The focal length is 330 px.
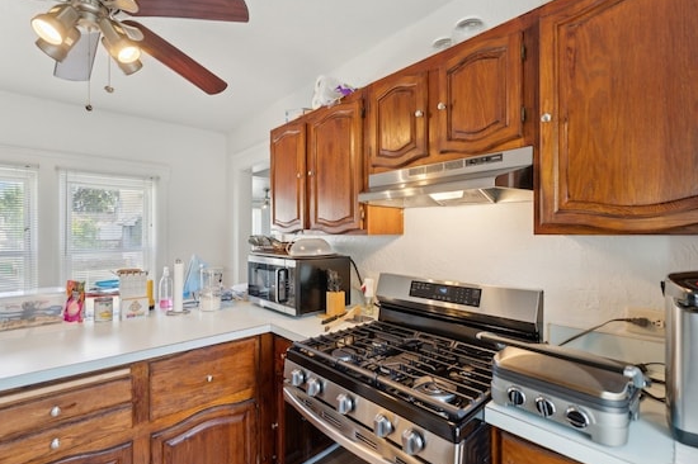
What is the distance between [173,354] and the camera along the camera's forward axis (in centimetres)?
144

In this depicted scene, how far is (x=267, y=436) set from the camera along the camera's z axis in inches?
68.1

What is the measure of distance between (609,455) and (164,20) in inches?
104

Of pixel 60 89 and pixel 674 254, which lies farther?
pixel 60 89

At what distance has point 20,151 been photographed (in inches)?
107

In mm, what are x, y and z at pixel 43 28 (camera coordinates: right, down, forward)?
(-1117, -742, 1235)

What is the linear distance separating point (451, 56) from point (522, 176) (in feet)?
1.97

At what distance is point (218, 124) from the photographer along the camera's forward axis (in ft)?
11.8

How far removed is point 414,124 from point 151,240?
3.07m

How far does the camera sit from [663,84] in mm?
904

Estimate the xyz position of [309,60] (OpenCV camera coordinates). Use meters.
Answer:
(-0.28, -1.18, 2.33)

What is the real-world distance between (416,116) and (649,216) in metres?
0.90

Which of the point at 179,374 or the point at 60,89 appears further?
the point at 60,89

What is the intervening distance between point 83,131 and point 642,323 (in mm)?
4097

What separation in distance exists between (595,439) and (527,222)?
2.90 feet

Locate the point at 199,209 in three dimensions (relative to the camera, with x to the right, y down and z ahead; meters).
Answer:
(-1.67, -0.24, 3.70)

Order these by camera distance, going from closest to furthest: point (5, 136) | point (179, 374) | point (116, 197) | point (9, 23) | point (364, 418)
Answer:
point (364, 418)
point (179, 374)
point (9, 23)
point (5, 136)
point (116, 197)

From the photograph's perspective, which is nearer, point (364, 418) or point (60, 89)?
point (364, 418)

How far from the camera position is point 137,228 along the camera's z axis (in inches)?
133

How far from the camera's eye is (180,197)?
11.7 ft

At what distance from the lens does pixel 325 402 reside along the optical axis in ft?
4.01

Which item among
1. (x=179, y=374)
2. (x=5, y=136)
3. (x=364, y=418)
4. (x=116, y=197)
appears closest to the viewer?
(x=364, y=418)

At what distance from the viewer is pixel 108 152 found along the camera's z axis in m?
3.15
